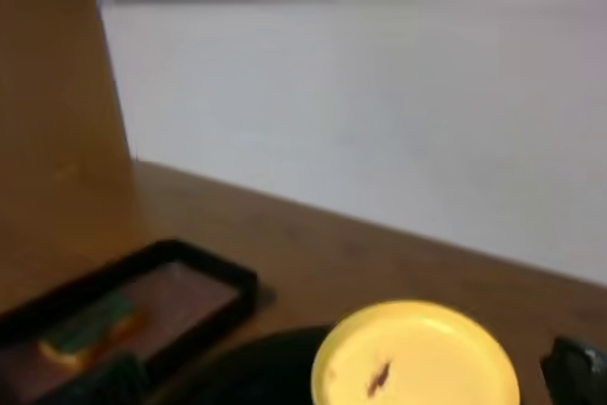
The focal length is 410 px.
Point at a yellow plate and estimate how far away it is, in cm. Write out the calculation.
Pixel: (417, 390)
Opposite edges: (311, 377), (515, 377)
Size in the image = 515 - 311 = 204 px
Physical size ≈ 18.7 cm
Distance = focal length · physical size / size in the image = 410 · 18.7 / 204 = 37.6 cm
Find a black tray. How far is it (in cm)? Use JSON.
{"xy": [17, 326], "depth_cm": 44.2}
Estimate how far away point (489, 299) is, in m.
0.544
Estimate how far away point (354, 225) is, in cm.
73.3
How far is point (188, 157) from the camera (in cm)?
92.1
